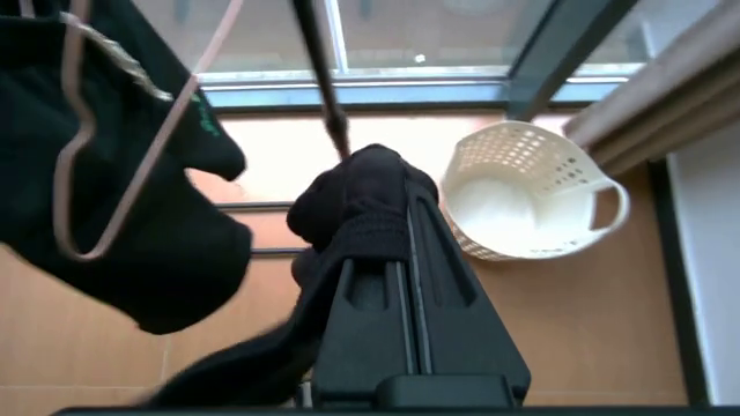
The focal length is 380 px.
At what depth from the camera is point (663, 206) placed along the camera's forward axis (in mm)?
1224

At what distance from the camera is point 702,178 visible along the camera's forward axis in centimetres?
108.6

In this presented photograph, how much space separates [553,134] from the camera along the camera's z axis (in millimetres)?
1002

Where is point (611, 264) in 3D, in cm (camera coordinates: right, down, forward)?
(80.6, 18.4, 122.8)

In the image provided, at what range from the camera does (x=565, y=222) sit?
1.06 m

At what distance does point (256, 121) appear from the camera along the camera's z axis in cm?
141.3

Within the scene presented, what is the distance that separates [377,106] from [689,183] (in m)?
1.02

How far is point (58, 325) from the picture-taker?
125.7 centimetres

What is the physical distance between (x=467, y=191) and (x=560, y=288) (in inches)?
17.05

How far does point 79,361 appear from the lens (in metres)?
1.23

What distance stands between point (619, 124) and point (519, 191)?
35.9 centimetres

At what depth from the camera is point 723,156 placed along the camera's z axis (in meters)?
1.02

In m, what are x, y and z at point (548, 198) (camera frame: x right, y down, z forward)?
(0.568, -0.031, 1.168)

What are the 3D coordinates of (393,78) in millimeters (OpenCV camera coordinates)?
(98, -475, 1364)

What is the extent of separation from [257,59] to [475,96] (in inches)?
30.52

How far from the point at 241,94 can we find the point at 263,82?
93 mm

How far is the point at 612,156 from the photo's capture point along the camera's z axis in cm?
111.6

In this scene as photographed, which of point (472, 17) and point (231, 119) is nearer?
point (472, 17)

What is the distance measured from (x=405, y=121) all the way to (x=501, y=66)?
0.38 meters
